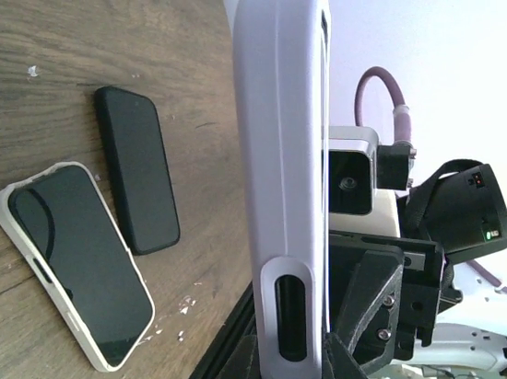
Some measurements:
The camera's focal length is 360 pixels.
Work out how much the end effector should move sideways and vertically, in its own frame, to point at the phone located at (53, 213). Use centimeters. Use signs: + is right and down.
(-15.9, 2.4)
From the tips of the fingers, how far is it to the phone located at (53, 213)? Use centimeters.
22.0
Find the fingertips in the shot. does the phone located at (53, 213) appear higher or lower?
higher
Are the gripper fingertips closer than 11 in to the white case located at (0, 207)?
yes
